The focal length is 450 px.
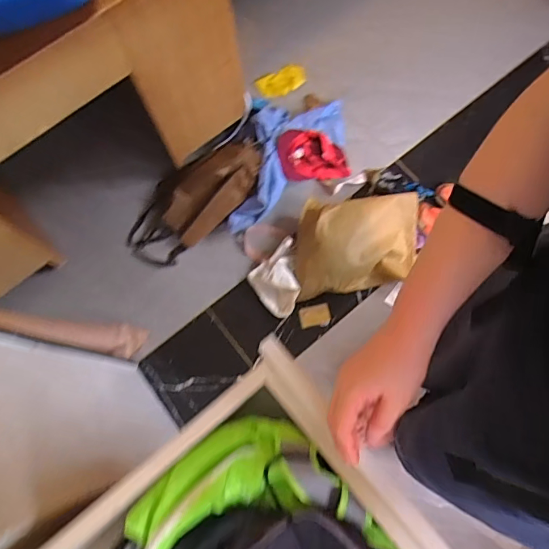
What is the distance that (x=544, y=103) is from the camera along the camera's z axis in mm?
332

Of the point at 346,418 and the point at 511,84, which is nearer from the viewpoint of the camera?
the point at 346,418

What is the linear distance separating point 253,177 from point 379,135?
1.754 feet

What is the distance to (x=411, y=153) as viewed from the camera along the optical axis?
157.4cm

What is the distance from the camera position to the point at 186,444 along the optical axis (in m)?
0.542

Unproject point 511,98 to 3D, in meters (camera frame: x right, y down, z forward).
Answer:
(0.858, -0.639, 1.569)

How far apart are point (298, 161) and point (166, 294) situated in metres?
0.613

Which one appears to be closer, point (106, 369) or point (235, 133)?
point (106, 369)

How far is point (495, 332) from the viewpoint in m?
0.502

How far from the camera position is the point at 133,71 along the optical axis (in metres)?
1.046

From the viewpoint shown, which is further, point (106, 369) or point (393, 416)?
point (106, 369)

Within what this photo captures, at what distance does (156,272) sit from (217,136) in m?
0.495

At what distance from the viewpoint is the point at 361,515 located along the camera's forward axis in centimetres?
55.1

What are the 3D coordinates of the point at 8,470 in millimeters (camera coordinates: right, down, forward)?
(-298, 219, 540)

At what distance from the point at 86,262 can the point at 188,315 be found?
13.65 inches

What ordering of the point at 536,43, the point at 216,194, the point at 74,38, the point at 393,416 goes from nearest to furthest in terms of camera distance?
the point at 393,416, the point at 74,38, the point at 216,194, the point at 536,43

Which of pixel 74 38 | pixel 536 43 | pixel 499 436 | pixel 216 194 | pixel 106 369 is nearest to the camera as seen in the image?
pixel 499 436

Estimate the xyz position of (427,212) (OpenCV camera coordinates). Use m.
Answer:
(0.506, -0.206, 1.465)

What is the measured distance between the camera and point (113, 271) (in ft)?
4.713

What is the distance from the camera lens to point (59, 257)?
138.8cm

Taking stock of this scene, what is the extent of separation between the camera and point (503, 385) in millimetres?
479

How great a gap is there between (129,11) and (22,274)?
31.06 inches

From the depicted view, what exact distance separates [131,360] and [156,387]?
106mm
